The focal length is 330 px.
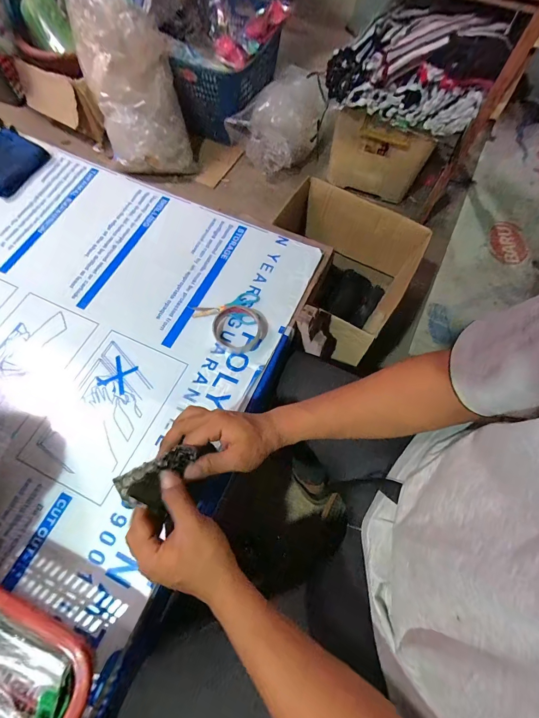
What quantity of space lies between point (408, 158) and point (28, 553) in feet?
4.747

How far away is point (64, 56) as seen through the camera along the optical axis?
1.182 metres

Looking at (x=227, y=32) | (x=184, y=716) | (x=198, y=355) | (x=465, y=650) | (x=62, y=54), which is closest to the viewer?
(x=465, y=650)

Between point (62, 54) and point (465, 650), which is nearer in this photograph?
point (465, 650)

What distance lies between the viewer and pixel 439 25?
2.869ft

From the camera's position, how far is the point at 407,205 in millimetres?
1404

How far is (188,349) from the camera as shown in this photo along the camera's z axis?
0.576m

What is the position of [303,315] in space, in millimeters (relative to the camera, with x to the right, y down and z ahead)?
(62, -80, 604)

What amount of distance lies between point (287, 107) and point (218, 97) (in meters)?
0.268

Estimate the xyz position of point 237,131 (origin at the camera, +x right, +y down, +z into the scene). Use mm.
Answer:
(-115, -830, 1202)

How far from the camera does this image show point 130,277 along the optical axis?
0.642m

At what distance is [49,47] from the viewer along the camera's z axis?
119.4 cm

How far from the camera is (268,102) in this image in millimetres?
1166

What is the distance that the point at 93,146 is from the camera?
134.9cm

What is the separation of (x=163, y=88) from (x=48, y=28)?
1.561ft

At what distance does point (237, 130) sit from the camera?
47.11 inches

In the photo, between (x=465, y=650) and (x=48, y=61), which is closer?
(x=465, y=650)

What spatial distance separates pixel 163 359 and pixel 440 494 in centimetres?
44.8

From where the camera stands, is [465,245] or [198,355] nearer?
[198,355]

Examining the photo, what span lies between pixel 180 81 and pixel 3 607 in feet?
5.104

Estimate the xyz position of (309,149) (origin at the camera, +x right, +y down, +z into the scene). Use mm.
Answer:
(150, -789, 1241)

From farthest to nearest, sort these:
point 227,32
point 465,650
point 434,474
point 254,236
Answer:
1. point 227,32
2. point 254,236
3. point 434,474
4. point 465,650

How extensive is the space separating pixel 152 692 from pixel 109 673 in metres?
0.059
